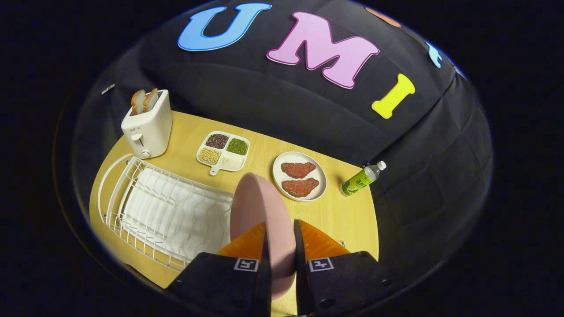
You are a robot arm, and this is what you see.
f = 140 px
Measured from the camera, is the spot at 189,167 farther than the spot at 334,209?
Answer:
no
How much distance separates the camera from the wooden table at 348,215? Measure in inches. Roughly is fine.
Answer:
18 in
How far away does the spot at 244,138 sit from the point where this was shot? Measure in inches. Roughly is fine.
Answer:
19 in
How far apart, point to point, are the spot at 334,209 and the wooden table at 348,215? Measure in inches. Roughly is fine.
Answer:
3 in
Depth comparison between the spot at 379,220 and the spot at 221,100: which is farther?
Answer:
the spot at 379,220
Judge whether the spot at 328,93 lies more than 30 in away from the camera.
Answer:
no
